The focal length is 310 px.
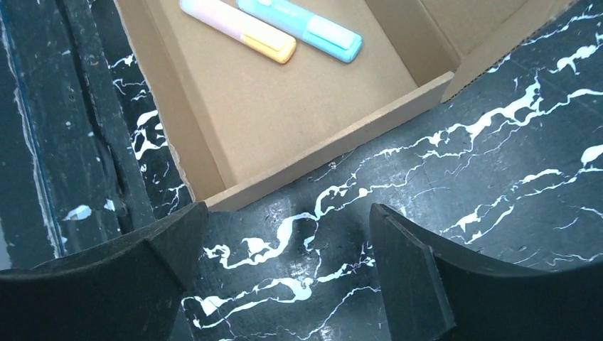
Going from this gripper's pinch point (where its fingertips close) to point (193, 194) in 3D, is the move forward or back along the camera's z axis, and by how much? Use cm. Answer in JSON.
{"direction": "forward", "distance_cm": 5.3}

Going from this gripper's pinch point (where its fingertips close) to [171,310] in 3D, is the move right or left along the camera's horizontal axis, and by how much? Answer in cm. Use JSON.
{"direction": "left", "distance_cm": 3.9}

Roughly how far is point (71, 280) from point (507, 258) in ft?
0.832

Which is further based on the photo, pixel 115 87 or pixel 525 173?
pixel 115 87

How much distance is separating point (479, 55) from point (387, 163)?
0.104 m

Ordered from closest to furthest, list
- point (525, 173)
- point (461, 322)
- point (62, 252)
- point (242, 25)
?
point (461, 322) → point (525, 173) → point (242, 25) → point (62, 252)

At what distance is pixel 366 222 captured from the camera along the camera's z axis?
0.240 metres

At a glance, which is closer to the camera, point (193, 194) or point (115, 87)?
point (193, 194)

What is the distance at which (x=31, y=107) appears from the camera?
0.312 meters

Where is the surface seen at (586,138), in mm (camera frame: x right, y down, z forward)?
(205, -25, 220)

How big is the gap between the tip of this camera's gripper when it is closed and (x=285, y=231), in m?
0.105

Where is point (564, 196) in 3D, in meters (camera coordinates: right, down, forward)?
(0.187, 0.016, 0.218)

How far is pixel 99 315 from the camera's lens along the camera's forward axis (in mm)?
70

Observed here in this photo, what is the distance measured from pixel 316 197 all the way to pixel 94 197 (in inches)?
8.35

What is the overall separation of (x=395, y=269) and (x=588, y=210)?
0.198 m

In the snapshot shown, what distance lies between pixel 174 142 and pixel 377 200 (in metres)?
0.155

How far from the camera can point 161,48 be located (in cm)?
27.8

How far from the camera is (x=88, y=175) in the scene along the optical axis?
0.963 feet

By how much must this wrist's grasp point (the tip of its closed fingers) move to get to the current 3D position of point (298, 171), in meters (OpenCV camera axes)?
(0.005, -0.019, 0.076)

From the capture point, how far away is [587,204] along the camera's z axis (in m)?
0.215

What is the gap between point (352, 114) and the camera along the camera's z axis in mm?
249

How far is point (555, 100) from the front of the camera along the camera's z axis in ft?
0.741

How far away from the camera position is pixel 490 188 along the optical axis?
0.227 meters

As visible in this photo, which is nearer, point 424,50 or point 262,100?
point 424,50

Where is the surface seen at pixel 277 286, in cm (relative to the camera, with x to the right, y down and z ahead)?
(-2.0, 9.0, 24.6)

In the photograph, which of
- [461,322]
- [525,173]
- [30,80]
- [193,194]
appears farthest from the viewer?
[30,80]

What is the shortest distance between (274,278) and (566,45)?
0.286 m
